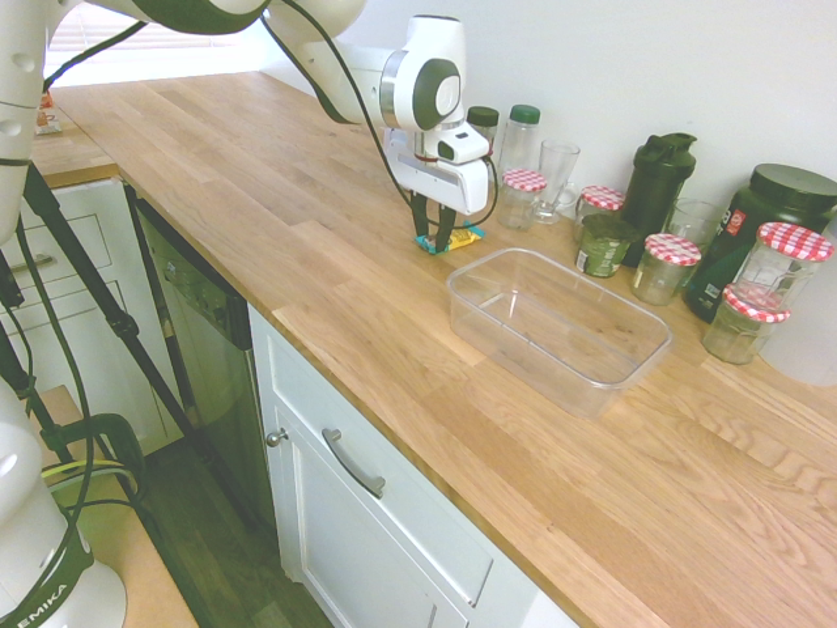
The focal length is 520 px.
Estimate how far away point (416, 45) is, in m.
0.635
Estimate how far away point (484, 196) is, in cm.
76.1
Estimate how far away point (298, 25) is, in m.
0.456
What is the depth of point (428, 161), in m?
0.771
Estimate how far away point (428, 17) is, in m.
0.654
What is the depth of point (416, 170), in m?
0.816
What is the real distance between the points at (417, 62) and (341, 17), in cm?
18.3
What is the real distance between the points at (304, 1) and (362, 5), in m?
0.061
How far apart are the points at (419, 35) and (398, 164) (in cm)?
22.8
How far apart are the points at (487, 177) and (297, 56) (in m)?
0.305
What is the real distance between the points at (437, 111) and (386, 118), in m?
0.066
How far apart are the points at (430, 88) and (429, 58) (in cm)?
3.7
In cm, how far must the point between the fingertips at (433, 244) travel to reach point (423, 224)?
3.8
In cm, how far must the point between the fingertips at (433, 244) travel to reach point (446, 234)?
5.0
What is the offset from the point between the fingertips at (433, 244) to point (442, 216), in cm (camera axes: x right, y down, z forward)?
1.3, -3.5, -6.6
